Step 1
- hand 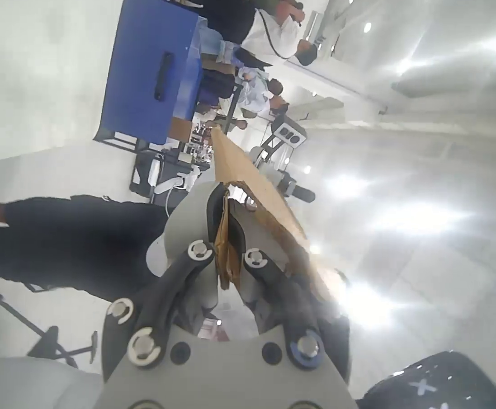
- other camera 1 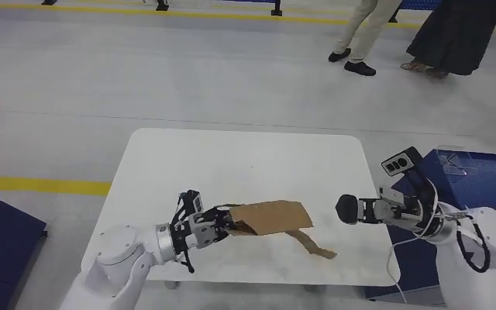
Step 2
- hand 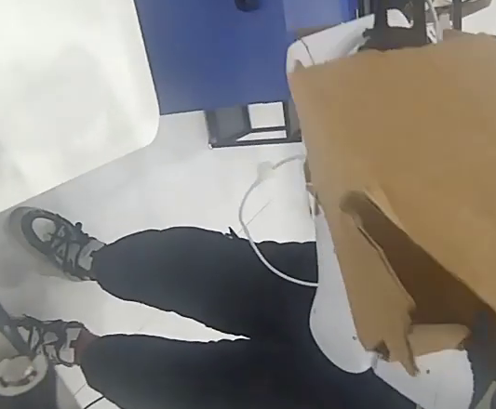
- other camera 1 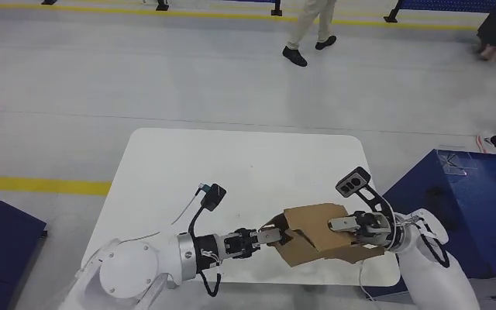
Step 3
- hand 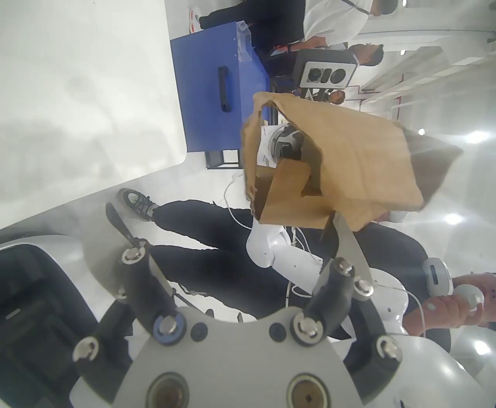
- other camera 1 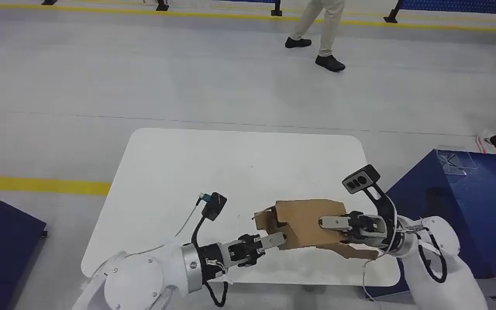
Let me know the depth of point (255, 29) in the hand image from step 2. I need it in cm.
68.8 centimeters
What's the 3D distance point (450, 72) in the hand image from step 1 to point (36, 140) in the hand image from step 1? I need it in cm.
593.3 centimeters
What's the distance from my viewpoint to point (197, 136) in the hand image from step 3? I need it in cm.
72.1 centimeters
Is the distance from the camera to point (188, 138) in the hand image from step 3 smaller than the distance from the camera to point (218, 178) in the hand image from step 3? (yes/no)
yes
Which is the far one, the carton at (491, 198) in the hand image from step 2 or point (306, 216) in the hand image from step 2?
point (306, 216) in the hand image from step 2
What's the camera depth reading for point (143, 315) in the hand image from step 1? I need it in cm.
6.6 centimeters
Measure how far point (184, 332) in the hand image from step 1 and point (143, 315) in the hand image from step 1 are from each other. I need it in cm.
1.5 centimeters
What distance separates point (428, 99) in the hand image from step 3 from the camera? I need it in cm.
446.7 centimeters
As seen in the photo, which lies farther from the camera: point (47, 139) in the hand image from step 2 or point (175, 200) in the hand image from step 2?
point (175, 200) in the hand image from step 2
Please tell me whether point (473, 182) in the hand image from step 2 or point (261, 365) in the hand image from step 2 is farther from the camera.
point (261, 365) in the hand image from step 2
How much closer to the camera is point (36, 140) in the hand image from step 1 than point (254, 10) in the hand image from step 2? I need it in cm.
35.8 centimeters
